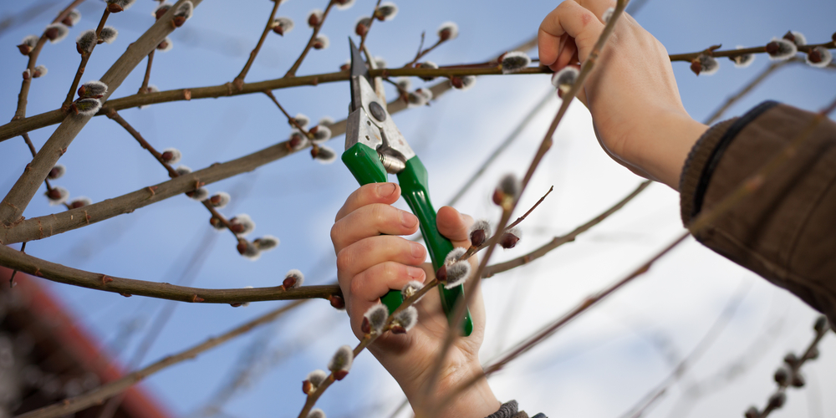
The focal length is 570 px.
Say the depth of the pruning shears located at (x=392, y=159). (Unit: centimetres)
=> Approx. 35.4 cm
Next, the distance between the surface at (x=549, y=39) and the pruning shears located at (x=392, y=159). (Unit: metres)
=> Approx. 0.120 m
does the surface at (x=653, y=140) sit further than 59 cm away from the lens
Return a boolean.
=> False
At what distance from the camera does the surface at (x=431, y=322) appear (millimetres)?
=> Approx. 376 mm
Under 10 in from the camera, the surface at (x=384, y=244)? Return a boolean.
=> False
